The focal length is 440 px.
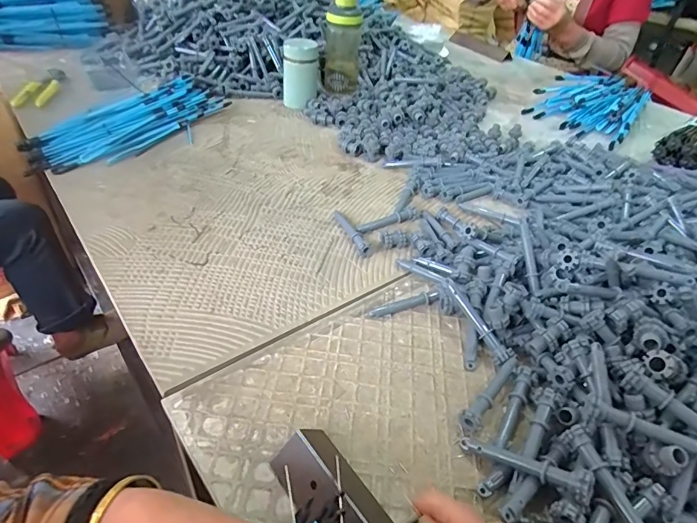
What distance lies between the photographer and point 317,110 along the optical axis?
0.830 m

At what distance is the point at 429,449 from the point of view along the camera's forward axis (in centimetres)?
36.0

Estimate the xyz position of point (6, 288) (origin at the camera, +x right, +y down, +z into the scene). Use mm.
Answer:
(-1003, 79, 1306)

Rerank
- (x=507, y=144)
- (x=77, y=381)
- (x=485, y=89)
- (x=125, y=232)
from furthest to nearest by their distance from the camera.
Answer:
(x=77, y=381) > (x=485, y=89) > (x=507, y=144) > (x=125, y=232)

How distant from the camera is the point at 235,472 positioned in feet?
1.088

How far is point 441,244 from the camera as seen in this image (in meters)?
0.551

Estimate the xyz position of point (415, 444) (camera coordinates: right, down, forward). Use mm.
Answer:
(54, 149, 363)

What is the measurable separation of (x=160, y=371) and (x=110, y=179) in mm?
348

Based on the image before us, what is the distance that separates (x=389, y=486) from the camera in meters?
0.335

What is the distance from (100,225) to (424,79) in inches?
26.86

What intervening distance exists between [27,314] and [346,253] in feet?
4.164

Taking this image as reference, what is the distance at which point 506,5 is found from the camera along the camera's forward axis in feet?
4.232

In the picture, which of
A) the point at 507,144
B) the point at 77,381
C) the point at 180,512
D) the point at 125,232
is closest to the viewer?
the point at 180,512

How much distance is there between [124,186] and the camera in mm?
608

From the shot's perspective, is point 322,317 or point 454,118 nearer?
point 322,317

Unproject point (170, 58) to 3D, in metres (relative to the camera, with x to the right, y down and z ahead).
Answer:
(-0.359, -0.411, 0.898)

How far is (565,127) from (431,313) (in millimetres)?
617

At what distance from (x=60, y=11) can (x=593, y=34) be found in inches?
53.83

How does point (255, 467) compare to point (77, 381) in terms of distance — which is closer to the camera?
point (255, 467)

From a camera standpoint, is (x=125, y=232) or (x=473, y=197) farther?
(x=473, y=197)

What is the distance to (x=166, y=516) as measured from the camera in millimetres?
231

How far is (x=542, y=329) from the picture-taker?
1.397 feet

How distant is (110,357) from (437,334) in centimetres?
113.4
